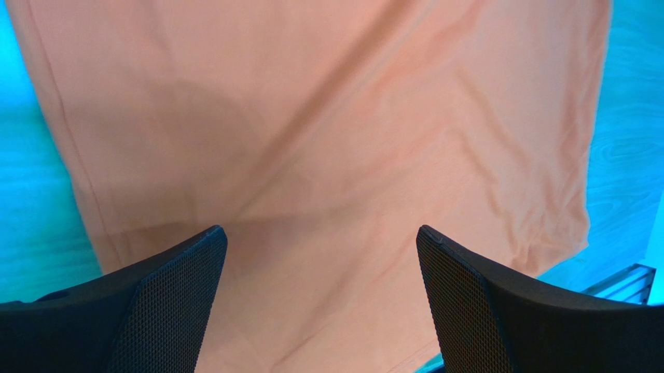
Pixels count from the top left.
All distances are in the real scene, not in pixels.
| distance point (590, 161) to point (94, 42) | 47.1 cm |
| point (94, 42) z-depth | 13.0 cm |
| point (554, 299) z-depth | 6.6 cm |
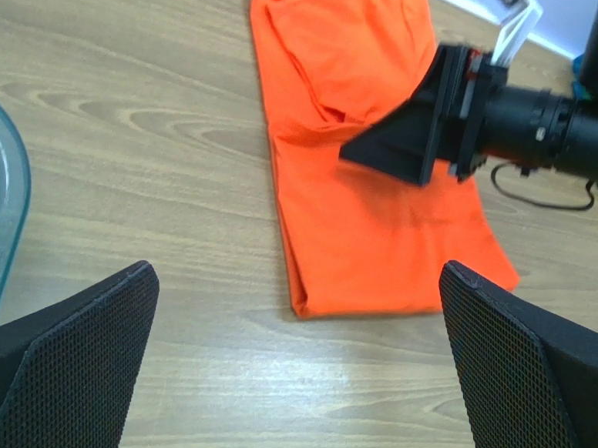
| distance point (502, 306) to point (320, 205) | 31.7 cm |
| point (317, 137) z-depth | 44.2 cm |
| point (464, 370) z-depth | 12.7 cm |
